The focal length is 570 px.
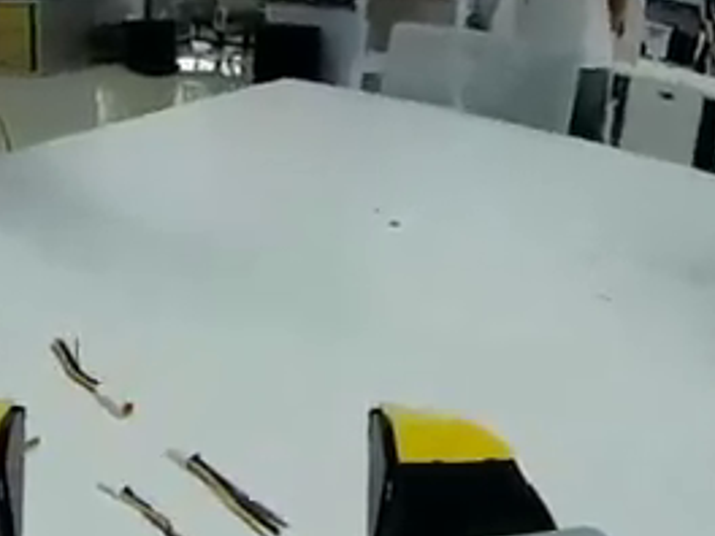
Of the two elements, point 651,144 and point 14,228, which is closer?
point 14,228

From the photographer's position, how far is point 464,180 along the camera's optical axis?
77.5 centimetres

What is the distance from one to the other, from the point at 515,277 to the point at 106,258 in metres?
0.38

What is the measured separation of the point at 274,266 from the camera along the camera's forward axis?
50.7cm

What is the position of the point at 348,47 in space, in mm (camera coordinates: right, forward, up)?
(-22, 4136, 1651)

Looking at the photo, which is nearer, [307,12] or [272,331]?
[272,331]

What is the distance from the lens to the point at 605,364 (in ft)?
1.42

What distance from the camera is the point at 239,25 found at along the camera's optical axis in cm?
486.6

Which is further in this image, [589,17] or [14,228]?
[589,17]

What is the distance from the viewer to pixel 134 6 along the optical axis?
15.261ft

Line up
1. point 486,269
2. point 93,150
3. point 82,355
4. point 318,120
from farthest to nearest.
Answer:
point 318,120 > point 93,150 > point 486,269 > point 82,355

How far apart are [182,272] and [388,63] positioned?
982 millimetres

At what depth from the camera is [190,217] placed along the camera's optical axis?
0.57m

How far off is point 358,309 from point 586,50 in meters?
2.27

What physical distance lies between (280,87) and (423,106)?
1.027 ft

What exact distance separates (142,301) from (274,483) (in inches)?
7.90

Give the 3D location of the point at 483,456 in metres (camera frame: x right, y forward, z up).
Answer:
(0.024, 0.096, -0.033)

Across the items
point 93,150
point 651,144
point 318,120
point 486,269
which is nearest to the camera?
point 486,269

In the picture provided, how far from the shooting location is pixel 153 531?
0.836 feet

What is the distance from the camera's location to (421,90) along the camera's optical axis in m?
1.25

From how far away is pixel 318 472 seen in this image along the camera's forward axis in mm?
312

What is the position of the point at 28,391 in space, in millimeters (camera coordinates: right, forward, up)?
(-200, 315, -87)

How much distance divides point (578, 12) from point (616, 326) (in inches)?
86.46
